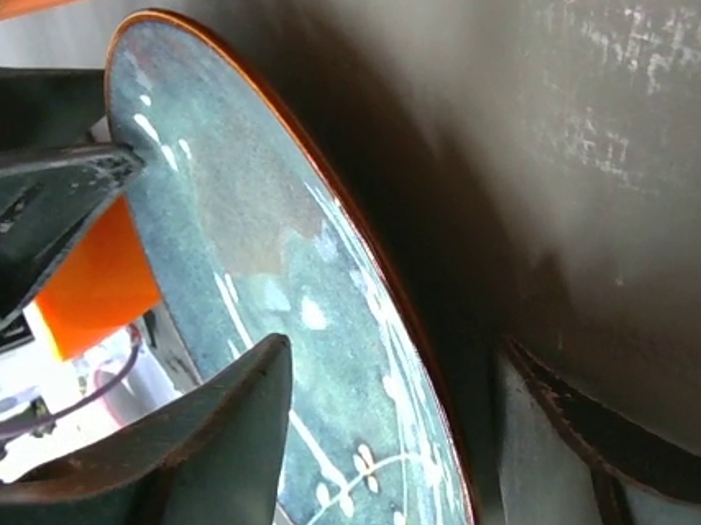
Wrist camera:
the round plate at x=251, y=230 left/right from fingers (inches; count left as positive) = 2
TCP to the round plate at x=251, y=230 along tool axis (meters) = 0.07
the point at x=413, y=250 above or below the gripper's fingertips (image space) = above
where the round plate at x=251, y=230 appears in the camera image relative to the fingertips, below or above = above
